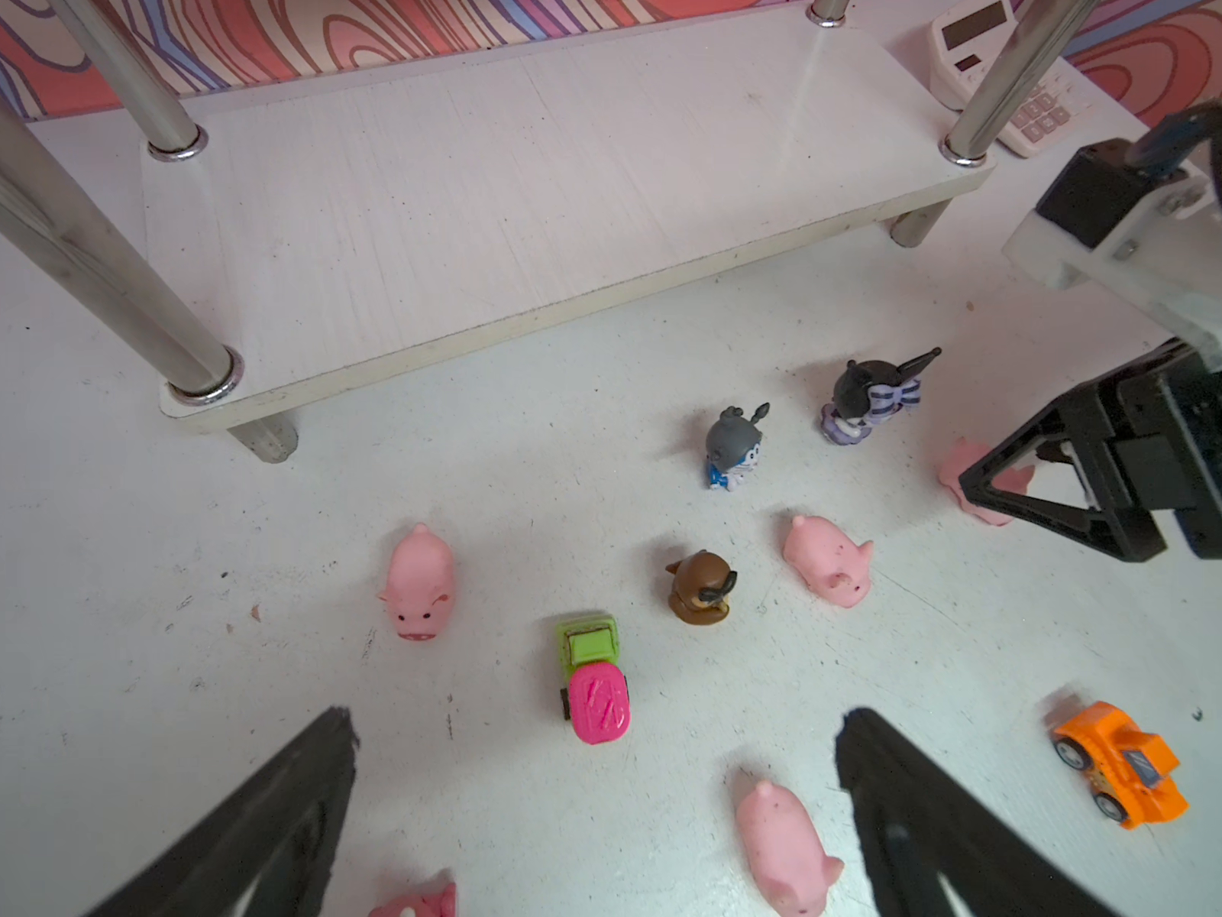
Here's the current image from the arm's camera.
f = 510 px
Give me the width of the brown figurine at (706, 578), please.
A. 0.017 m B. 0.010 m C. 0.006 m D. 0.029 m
D. 0.029 m
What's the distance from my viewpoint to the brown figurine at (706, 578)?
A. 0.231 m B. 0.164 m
A. 0.231 m
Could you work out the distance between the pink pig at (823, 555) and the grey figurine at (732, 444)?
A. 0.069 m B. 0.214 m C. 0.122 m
A. 0.069 m
